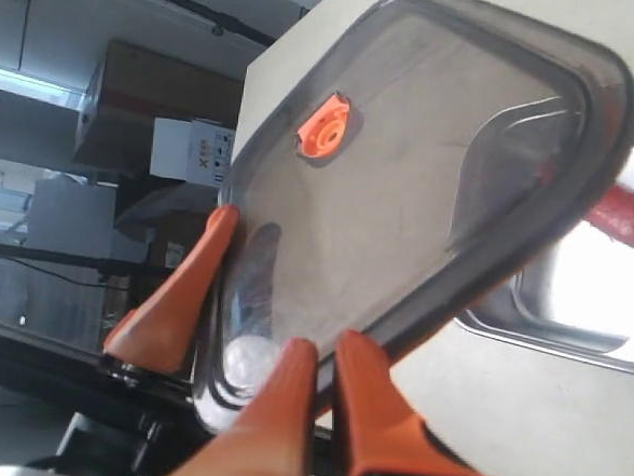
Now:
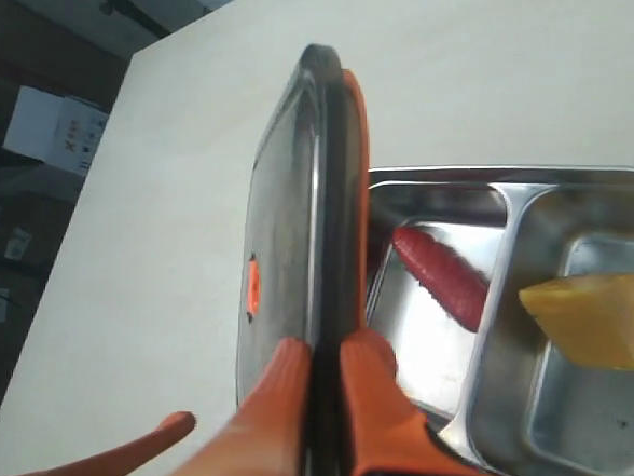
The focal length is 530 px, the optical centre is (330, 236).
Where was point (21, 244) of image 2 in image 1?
[176, 255]
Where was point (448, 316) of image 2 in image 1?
[611, 240]
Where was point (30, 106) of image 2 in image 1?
[165, 134]
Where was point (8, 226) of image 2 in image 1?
[163, 243]
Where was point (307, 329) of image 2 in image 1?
moved
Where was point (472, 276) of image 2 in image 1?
[633, 196]
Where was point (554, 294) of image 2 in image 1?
out of view
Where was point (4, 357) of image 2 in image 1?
hidden
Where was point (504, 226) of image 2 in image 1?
out of view
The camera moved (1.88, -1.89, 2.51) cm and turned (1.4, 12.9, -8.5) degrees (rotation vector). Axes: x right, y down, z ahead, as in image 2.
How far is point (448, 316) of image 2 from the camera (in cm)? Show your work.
Match in image 1: (611, 240)
Lens distortion: small
Corrected for the turn = (611, 240) rotated by (-1.4, -12.9, 8.5) degrees = (469, 282)
Parallax in y = 282 − 316 = -34 px
Pixels from centre = 282 − 236 = 46 px
Depth = (focal length × move down − pixels from centre × move ahead) ÷ parallax = (530 × (-1.89) − 46 × 2.51) ÷ (-34) = (-1001.7 − 115.46) ÷ (-34) = -1117.16 ÷ (-34) = 32.9 cm
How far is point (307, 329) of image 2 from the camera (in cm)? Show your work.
Match in image 1: it moved, so can't triangulate
Depth by eye ≈ 11.1 cm
